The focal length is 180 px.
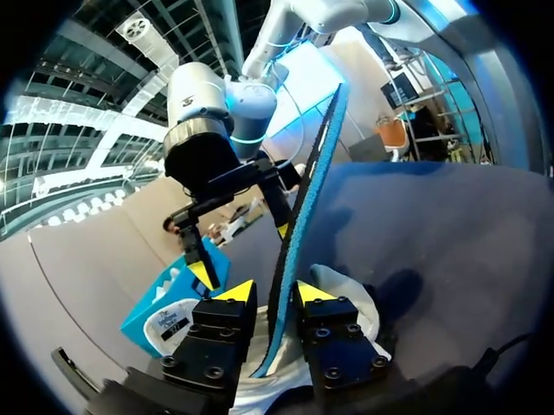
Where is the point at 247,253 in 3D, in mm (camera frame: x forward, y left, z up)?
(641, 102, -151)

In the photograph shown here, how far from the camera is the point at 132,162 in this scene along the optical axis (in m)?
5.134

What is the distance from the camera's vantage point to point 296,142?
1914 mm

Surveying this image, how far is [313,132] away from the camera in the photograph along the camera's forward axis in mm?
1919

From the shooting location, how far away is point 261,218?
95.2 centimetres

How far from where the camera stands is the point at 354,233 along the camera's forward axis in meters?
0.339

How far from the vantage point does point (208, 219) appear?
2.239 metres

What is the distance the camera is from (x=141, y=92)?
9.547 ft

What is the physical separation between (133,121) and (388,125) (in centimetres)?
561.4

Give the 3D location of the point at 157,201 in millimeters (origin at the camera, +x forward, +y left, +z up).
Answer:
(2124, 1598, 135)

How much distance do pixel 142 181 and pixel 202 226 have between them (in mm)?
5475

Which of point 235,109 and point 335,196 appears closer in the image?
point 235,109

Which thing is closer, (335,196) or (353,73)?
(335,196)

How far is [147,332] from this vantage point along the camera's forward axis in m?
0.101

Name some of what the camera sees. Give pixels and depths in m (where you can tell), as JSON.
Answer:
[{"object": "shoe", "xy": [345, 289], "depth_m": 0.122}, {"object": "insole", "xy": [303, 191]}]

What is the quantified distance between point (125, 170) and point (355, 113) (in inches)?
283.61

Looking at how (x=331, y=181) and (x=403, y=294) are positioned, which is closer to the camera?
(x=403, y=294)

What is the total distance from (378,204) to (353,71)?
2.391 metres
